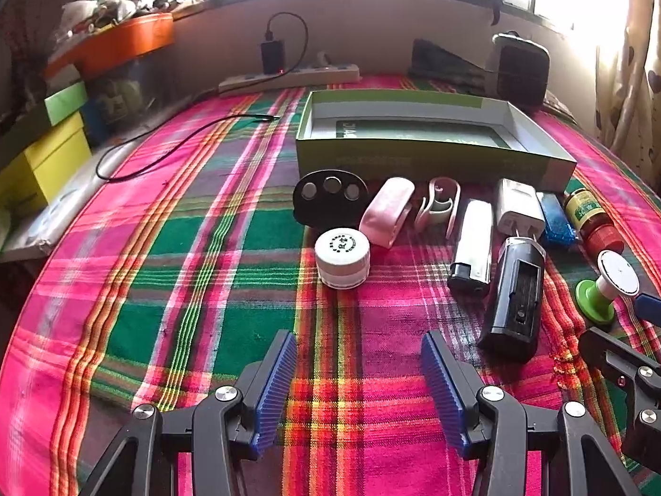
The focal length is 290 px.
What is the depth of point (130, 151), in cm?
29.3
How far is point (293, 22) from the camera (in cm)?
42.6
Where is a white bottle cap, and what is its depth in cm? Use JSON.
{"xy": [341, 250], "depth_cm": 13.8}
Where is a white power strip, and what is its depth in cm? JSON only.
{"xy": [347, 73], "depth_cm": 43.1}
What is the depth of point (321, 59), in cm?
44.4
